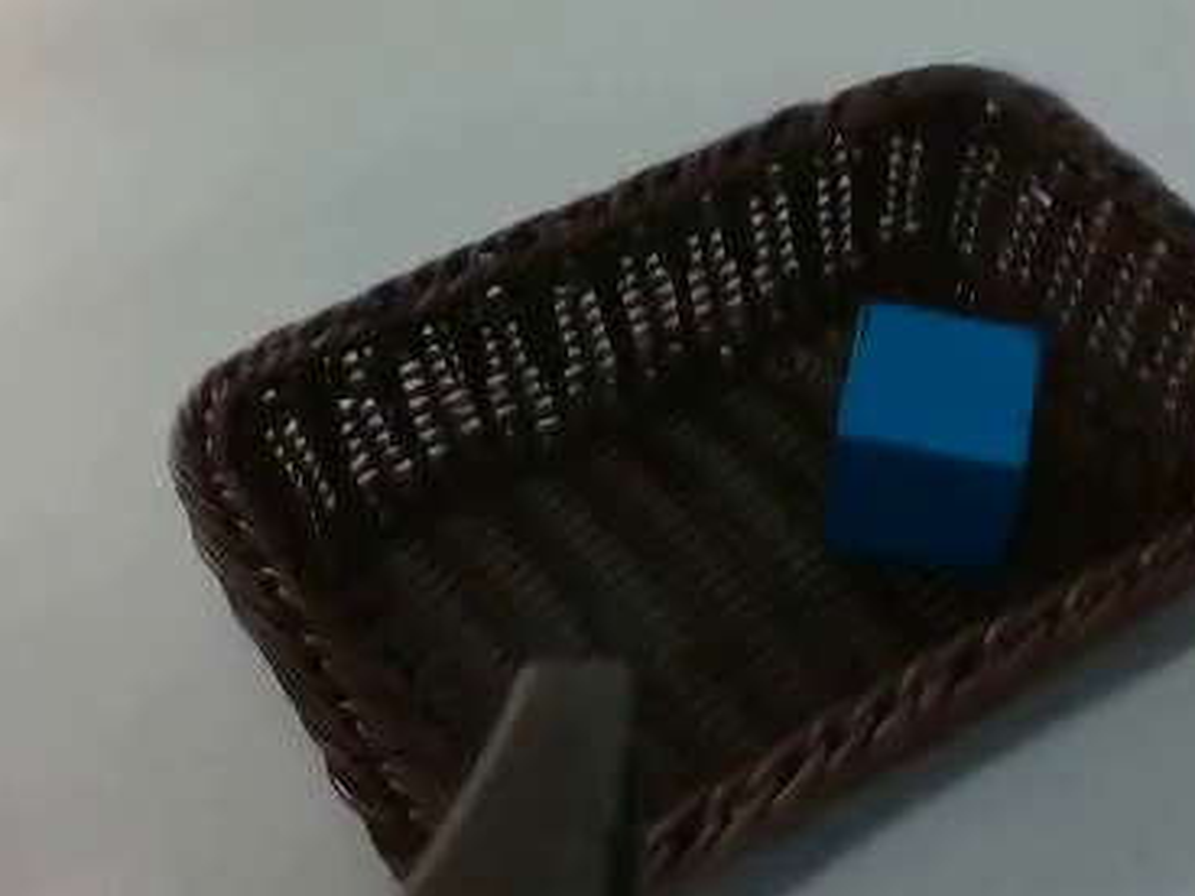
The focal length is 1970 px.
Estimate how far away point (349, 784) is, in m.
0.449
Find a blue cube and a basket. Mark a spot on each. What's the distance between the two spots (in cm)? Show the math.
Blue cube: pixel (936, 404), depth: about 52.8 cm
Basket: pixel (547, 446), depth: about 59.0 cm
Gap across the image: about 10.8 cm
Depth gap = 59.0 - 52.8 = 6.2 cm
Distance = sqrt(gap across the image^2 + depth gap^2) = sqrt(10.8^2 + 6.2^2) = 12.5 cm
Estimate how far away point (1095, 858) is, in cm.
50.3
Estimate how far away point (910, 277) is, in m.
0.644
